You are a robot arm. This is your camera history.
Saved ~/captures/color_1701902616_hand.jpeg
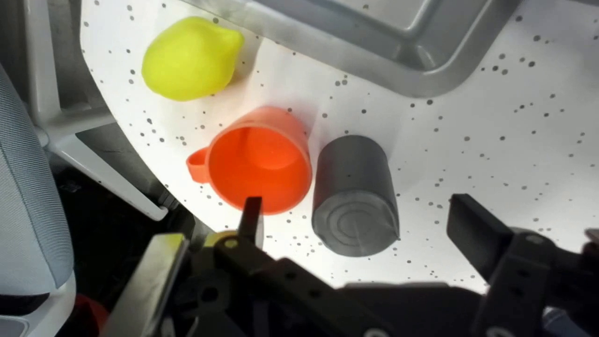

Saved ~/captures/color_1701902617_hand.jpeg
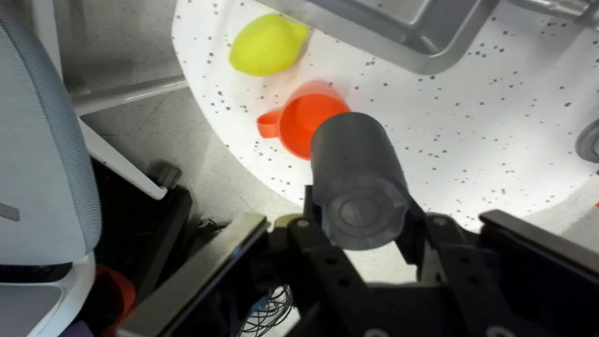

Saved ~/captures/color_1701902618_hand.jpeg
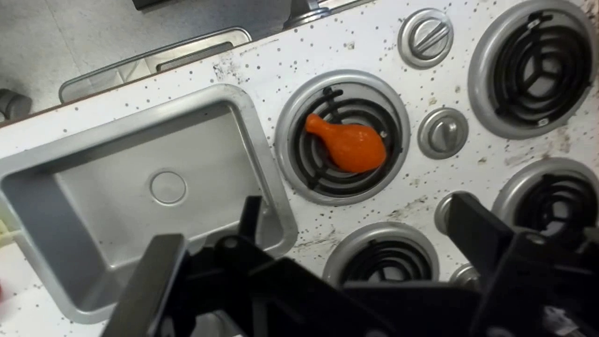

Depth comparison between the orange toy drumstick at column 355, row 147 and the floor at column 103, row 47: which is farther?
floor
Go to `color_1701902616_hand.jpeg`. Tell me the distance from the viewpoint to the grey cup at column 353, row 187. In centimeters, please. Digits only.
16.2
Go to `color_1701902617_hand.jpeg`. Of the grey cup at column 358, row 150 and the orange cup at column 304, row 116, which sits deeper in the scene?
orange cup
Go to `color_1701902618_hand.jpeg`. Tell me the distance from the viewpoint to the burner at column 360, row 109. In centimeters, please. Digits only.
31.6
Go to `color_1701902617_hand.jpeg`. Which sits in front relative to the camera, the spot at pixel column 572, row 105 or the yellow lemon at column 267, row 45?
yellow lemon at column 267, row 45
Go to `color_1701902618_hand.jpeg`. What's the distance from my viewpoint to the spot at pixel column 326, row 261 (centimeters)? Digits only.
37.4
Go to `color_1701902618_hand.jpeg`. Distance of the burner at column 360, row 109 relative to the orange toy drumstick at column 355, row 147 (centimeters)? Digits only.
3.8
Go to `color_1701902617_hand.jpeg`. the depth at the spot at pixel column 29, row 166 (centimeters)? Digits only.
44.7
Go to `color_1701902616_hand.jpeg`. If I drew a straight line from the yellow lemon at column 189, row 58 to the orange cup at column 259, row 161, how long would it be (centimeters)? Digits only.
8.0
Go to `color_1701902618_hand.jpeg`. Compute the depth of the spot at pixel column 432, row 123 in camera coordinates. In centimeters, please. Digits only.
33.4
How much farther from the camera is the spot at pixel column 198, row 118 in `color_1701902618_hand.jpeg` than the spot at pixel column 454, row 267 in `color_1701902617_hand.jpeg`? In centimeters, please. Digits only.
25.9
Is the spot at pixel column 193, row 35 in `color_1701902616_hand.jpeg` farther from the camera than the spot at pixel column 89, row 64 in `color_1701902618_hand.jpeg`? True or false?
False.
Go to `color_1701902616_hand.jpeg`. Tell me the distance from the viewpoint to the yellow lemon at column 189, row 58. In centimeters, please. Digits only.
16.3
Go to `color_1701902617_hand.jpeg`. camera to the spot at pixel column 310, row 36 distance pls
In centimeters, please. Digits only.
25.8
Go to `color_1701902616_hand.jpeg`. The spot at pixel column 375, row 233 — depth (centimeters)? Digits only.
16.7
